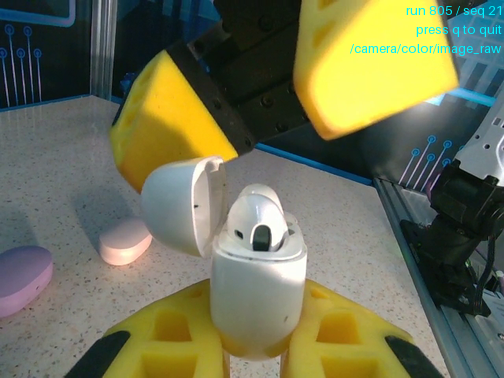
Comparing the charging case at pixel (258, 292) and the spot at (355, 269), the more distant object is the spot at (355, 269).
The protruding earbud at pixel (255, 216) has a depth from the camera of 61 millimeters.
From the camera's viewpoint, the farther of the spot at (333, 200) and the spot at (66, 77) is the spot at (66, 77).
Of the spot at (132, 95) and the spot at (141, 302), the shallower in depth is the spot at (132, 95).
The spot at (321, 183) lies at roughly 621 millimeters from the camera.
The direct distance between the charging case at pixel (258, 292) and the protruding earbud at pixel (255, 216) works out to 14 millimeters.
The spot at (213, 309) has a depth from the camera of 62 millimeters.
